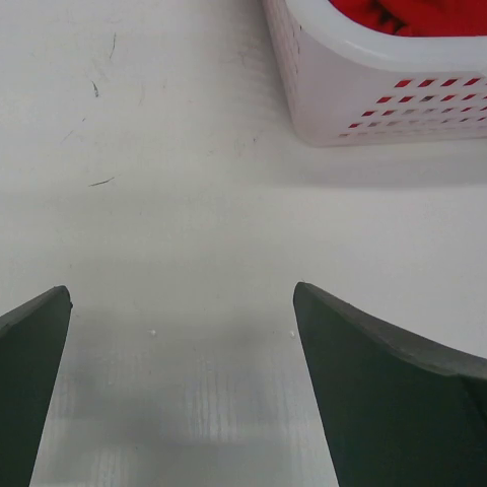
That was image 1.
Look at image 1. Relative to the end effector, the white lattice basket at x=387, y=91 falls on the right.
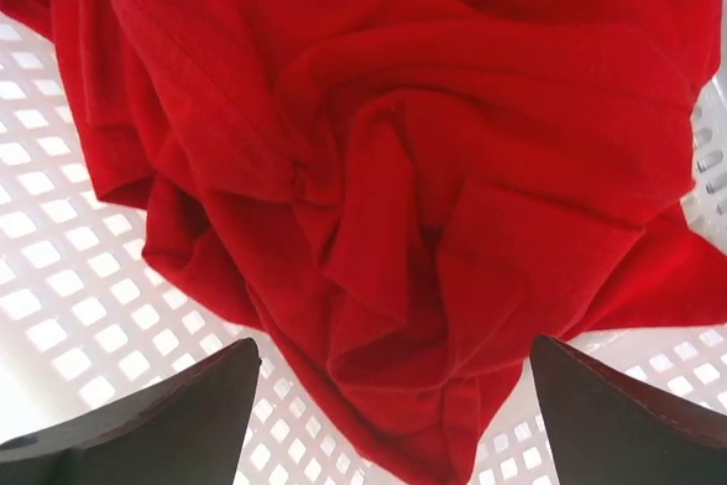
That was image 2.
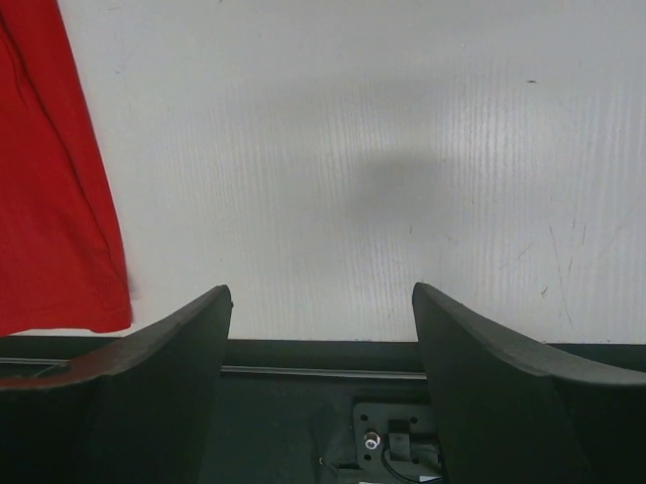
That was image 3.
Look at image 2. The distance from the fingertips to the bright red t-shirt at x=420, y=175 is 53 mm.
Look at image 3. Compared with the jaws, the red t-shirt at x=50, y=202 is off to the left.
